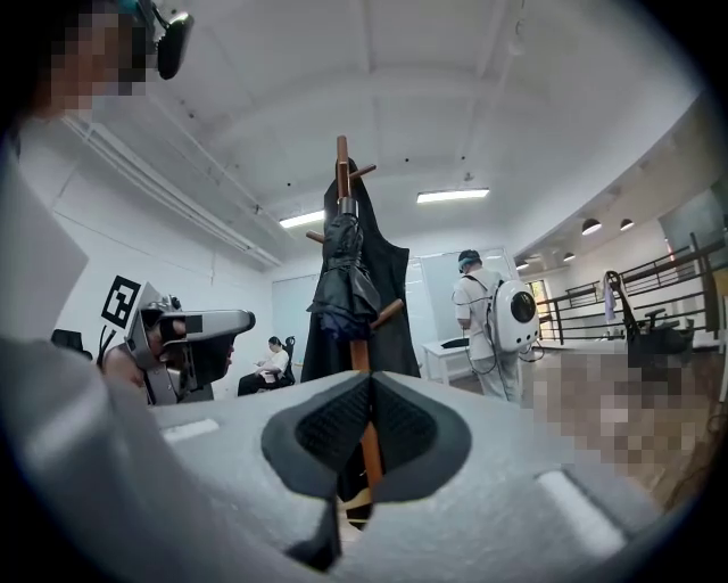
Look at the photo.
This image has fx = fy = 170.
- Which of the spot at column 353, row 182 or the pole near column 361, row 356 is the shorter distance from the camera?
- The pole near column 361, row 356
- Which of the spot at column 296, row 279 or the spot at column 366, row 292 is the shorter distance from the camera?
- The spot at column 366, row 292
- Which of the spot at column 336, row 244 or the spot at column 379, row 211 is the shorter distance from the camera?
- The spot at column 336, row 244
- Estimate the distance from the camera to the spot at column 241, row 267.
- Approx. 10.4ft
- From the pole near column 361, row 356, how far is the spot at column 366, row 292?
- Approx. 0.4ft
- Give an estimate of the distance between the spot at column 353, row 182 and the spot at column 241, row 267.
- Approx. 12.3ft
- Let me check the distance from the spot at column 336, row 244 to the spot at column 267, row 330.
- Approx. 13.1ft
